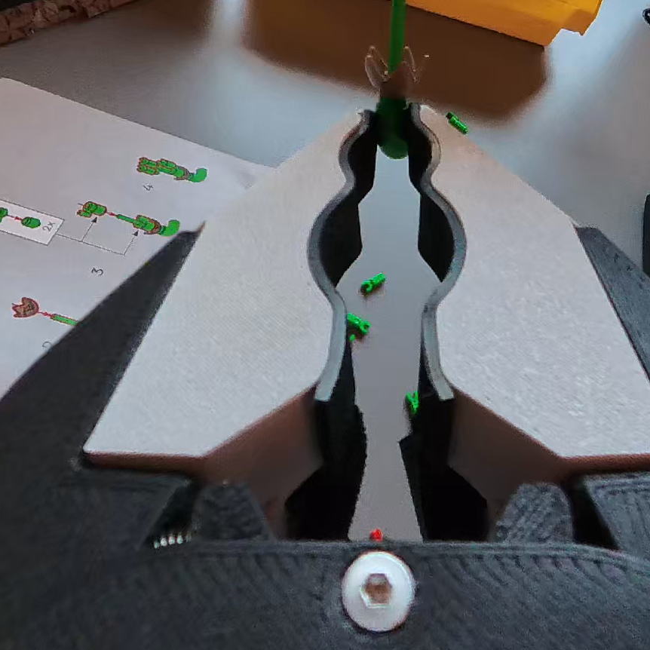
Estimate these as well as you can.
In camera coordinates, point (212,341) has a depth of 0.082 m.
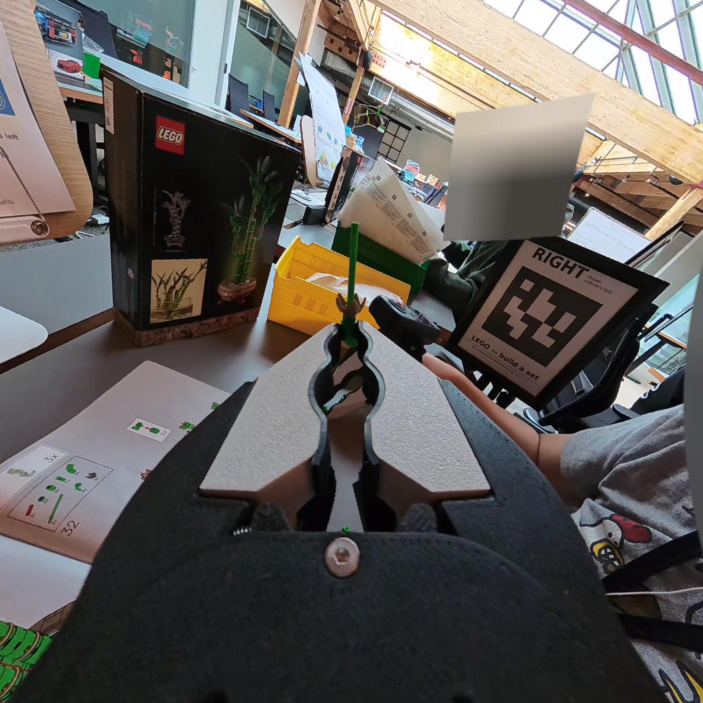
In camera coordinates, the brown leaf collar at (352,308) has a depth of 0.134 m.
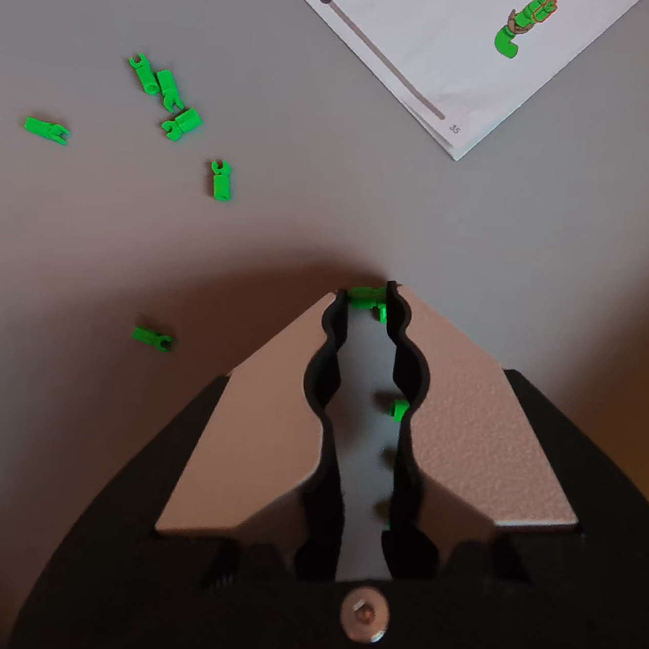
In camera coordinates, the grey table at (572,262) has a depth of 0.145 m.
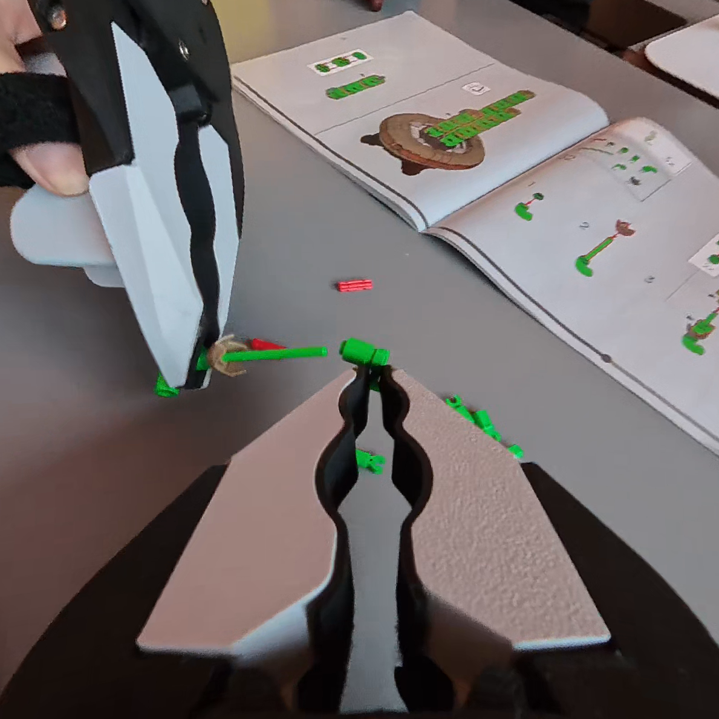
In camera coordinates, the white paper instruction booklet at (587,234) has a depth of 0.258 m.
